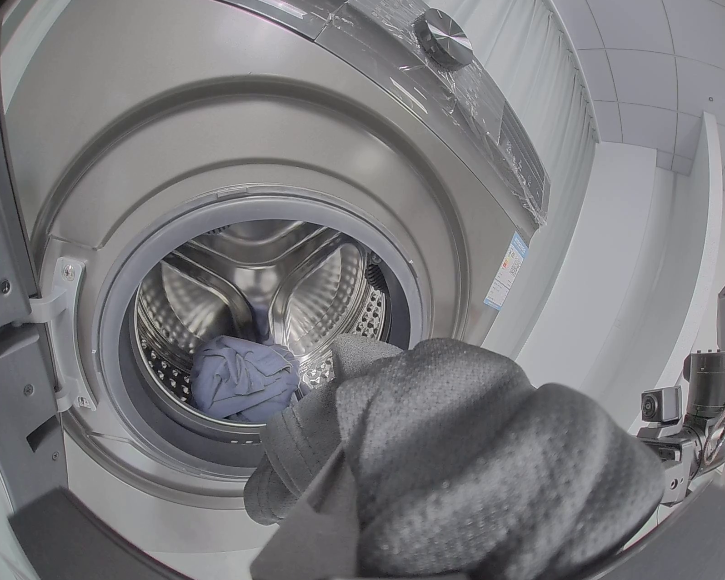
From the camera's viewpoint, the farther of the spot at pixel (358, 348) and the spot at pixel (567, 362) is the spot at pixel (567, 362).
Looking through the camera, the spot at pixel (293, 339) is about 20.8 in away.
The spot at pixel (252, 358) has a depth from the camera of 14.6 in.
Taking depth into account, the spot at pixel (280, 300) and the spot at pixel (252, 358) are 5.1 in apart.
